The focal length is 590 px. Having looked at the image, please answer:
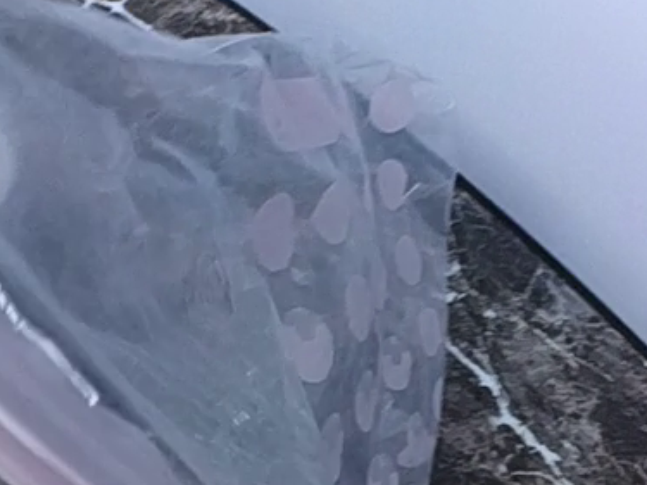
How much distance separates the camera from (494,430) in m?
0.372

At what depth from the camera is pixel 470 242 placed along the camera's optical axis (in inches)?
17.92

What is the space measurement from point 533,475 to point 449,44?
0.334 meters

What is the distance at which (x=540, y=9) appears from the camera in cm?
39.1

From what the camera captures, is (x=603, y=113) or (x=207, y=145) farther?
(x=603, y=113)

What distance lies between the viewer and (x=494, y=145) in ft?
1.571

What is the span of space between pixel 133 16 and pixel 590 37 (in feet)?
1.240

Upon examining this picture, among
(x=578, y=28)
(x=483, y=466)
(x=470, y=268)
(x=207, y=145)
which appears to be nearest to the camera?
(x=207, y=145)

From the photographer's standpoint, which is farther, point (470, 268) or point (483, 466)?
point (470, 268)

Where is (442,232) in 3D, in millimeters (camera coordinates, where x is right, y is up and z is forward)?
(92, 9, 452)

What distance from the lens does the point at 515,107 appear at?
44.8 centimetres

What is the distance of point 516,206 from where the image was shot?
497 mm

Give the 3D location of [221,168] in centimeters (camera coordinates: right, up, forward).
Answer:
(-4.0, 3.0, 23.2)

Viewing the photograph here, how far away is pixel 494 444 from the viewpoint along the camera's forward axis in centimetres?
36.6

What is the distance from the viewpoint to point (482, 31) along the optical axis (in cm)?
43.1

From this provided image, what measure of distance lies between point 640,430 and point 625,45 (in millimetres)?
296

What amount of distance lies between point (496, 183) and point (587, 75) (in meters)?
0.133

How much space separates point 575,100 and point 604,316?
0.186 m

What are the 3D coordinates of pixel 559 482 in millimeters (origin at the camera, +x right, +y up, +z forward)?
(165, -165, 364)

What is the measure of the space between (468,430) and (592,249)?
210 millimetres

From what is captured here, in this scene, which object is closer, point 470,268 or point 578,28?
point 578,28

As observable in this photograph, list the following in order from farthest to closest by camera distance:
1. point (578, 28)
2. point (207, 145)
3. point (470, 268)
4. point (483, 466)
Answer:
1. point (470, 268)
2. point (578, 28)
3. point (483, 466)
4. point (207, 145)

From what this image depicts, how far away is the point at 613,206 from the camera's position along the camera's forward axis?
437mm
